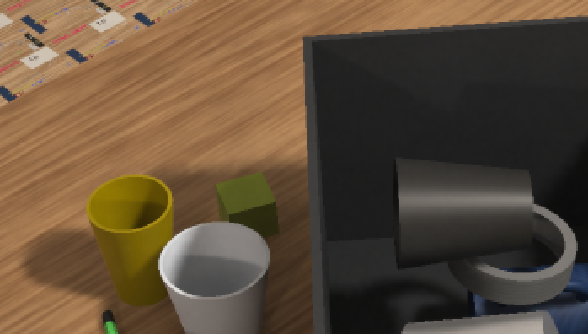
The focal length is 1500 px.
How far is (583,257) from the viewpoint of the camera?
1.297m

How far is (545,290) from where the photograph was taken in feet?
3.628

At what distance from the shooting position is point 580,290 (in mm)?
1138

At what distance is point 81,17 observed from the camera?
2.940m
